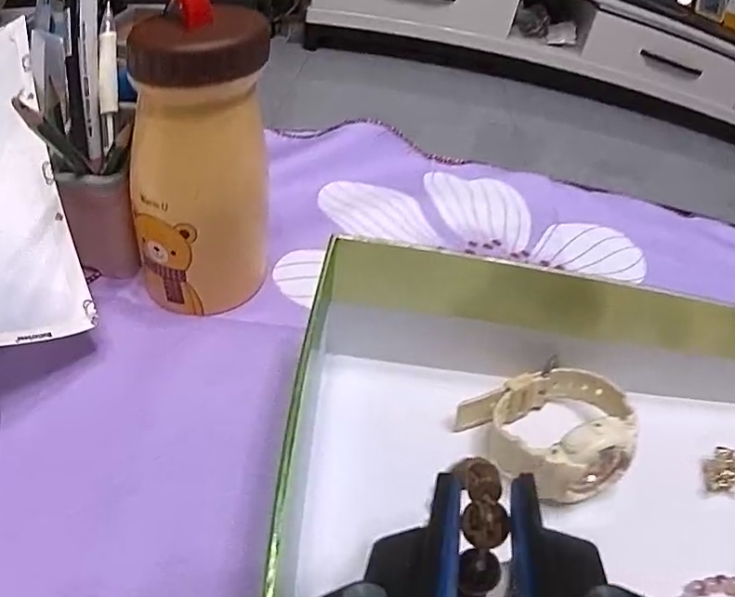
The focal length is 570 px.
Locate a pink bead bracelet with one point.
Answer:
(729,589)

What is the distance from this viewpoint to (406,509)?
0.724ft

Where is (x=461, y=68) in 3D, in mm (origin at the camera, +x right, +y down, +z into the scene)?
(271, -732, 1692)

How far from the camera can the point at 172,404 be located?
0.245 m

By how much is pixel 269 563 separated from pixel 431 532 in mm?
58

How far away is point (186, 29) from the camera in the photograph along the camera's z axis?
0.679 feet

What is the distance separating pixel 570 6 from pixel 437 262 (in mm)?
1725

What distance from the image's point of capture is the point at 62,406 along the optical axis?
234mm

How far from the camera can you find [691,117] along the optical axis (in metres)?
1.685

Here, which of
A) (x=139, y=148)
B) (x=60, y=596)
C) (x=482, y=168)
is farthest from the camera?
(x=482, y=168)

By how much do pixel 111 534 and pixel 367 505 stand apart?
107 mm

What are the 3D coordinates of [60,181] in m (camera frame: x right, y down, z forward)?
(-0.154, -0.059, 0.250)

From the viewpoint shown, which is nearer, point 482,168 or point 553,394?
point 553,394

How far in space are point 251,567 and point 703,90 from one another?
1.964 m

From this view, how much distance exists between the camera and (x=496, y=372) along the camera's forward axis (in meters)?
0.270

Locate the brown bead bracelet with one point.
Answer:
(482, 513)

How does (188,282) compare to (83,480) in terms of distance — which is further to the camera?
(188,282)

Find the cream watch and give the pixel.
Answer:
[570,430]

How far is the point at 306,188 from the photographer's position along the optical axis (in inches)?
14.58

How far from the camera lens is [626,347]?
0.251 meters
